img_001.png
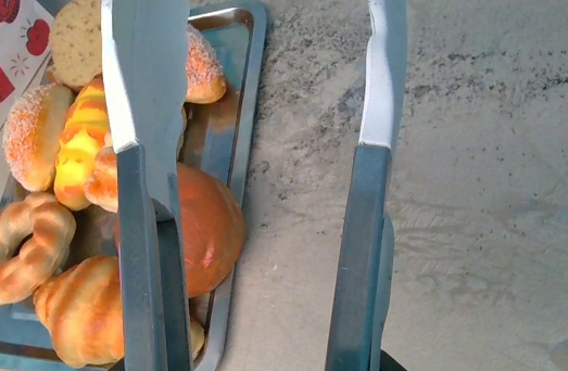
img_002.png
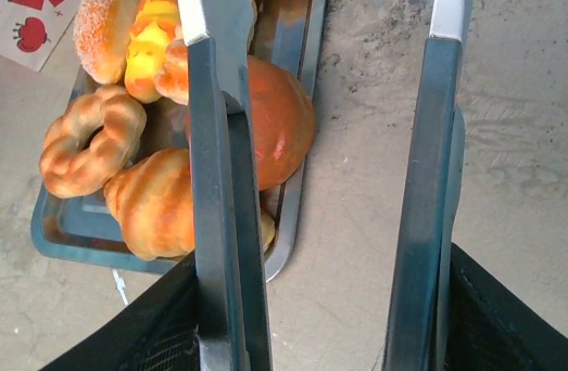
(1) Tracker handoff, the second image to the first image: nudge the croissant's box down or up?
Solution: down
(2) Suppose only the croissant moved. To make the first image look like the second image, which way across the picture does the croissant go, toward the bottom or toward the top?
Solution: toward the top
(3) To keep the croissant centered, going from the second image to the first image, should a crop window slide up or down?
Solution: down
